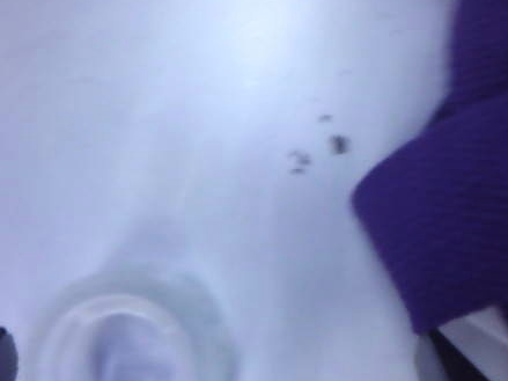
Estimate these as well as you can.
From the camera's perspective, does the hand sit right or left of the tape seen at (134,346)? right
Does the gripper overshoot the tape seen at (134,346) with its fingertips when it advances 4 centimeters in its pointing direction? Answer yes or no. yes
